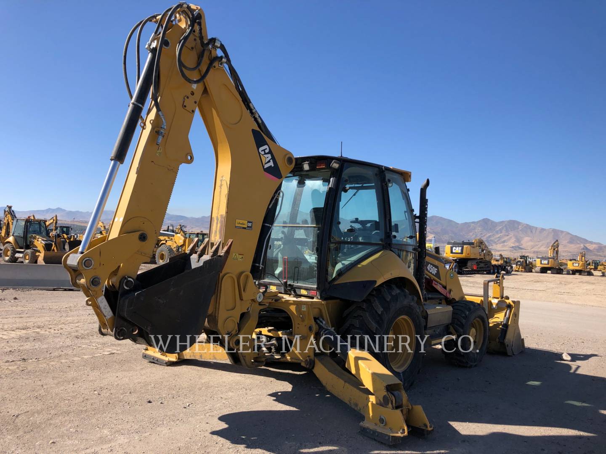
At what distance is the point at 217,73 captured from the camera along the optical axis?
3928 mm

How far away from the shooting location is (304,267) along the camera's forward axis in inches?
198

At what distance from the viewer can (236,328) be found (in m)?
4.01

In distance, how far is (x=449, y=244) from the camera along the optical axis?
37.5 metres

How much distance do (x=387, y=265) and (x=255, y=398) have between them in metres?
2.09

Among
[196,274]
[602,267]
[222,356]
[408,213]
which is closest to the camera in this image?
[196,274]

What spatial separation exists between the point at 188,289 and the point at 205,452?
1273 mm

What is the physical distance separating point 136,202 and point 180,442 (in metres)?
1.97

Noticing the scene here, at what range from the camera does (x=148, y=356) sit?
5820 millimetres

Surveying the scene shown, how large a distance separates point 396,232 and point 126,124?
3.60m

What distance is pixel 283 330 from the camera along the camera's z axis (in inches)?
192

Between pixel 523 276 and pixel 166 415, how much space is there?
122ft

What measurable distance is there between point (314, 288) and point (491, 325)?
14.2 feet

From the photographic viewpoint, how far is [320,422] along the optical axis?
414 cm

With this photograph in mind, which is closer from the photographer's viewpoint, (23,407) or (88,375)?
(23,407)

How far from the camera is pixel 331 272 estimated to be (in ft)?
16.1

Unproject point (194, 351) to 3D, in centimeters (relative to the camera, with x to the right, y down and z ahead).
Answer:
(-131, 150, 525)

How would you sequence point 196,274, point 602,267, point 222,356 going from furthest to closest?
point 602,267
point 222,356
point 196,274

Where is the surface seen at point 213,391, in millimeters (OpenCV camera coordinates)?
(-982, 1822, 4805)

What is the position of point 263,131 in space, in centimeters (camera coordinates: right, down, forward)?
(-39, -94, 428)

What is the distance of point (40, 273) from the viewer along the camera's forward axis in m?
13.1

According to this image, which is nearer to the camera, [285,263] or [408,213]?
[285,263]

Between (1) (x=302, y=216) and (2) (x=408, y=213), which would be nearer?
(1) (x=302, y=216)
